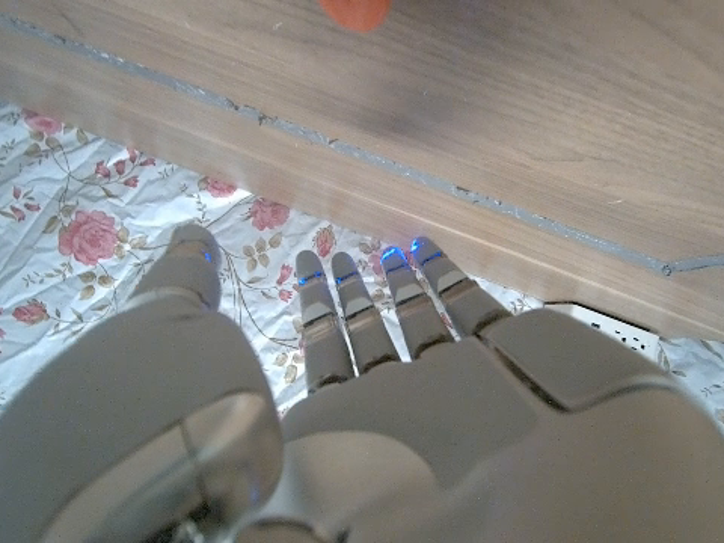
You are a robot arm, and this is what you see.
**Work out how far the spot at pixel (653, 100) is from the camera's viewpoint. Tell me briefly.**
0.136m, roughly.

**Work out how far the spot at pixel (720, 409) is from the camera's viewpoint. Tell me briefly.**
About 0.445m.

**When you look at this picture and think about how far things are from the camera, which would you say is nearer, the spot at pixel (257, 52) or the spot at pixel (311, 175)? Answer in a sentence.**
It looks like the spot at pixel (257, 52) is nearer.

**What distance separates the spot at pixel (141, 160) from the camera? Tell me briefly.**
0.542m or so.

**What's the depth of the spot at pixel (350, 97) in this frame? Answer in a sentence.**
It's roughly 0.209m from the lens.

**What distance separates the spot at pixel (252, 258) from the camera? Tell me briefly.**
Somewhere near 0.517m.

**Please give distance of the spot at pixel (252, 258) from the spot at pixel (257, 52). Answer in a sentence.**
It comes to 0.347m.

